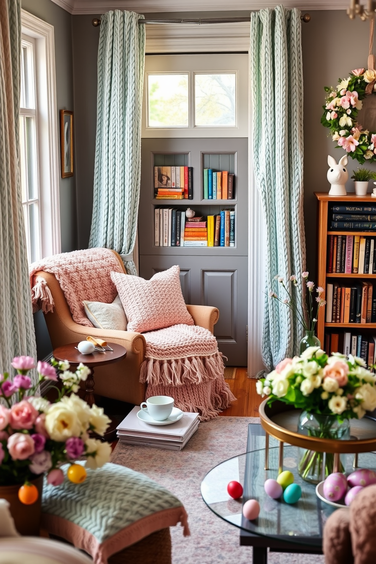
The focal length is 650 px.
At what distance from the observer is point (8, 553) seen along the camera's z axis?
4.98 ft

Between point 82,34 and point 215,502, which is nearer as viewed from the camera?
point 215,502

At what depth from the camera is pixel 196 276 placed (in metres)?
4.60

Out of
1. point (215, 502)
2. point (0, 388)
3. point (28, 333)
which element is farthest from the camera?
point (28, 333)

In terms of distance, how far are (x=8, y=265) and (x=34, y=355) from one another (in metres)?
0.48

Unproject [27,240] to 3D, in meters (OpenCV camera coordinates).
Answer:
(-0.96, -0.25, 3.88)

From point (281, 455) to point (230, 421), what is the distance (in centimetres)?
145

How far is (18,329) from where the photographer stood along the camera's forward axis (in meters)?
2.89

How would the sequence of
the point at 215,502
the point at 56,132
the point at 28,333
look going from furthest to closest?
1. the point at 56,132
2. the point at 28,333
3. the point at 215,502

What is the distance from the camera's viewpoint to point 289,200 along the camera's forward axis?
4172 millimetres

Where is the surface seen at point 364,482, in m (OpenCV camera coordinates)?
(0.57, 0.65, 2.09)

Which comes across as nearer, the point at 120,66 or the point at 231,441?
the point at 231,441

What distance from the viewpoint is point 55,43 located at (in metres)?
4.00

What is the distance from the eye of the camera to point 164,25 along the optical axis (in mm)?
4285

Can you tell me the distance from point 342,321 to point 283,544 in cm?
246

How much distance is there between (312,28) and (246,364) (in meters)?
2.31

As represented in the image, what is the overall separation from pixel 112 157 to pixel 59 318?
4.09ft

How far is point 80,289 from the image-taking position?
3.75 meters

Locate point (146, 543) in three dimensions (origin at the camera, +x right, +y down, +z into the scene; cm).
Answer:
(-12, 77, 190)

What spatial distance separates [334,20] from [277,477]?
3104 mm

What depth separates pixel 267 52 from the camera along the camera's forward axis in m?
4.04

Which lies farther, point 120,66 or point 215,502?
point 120,66

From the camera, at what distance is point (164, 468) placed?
10.2 ft
